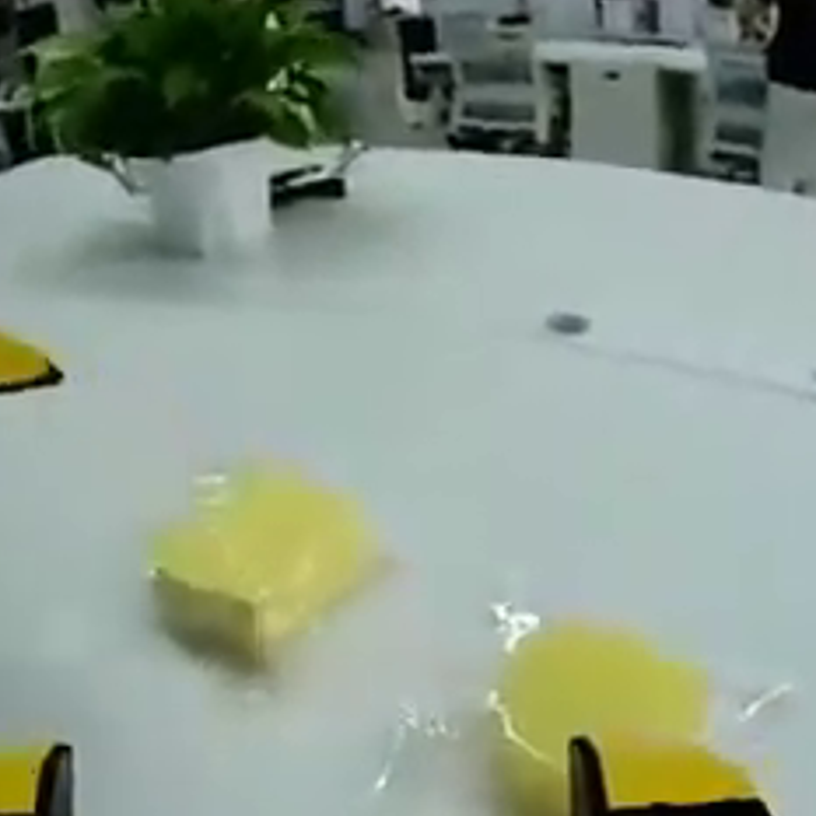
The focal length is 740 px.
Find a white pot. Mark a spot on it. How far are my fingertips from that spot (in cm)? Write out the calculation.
Where the fingertips would meet: at (380, 727), depth ≈ 12.8 cm
White pot: at (211, 194), depth ≈ 80.1 cm
Forward = object depth − fingertip depth = 80.1 − 12.8 = 67.3 cm
Right of the fingertips ≈ -13.2 cm
Down from the fingertips ≈ -31.7 cm
Distance = √(forward² + right² + down²) = √(67.3² + (-13.2)² + (-31.7)²) = 75.6 cm
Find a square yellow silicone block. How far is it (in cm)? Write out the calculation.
Pixel: (271, 551)
Opposite edges: (175, 635), (335, 494)
Apparent size = √((335 − 175)² + (635 − 494)²) = 213 px
Physical size ≈ 10.6 cm
Depth = focal length × physical size / apparent size = 740 × 10.6 / 213 = 36.8 cm
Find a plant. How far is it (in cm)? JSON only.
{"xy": [187, 71], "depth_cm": 69.2}
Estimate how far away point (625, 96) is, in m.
2.741
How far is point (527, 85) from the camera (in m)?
3.023
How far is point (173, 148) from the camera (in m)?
0.769
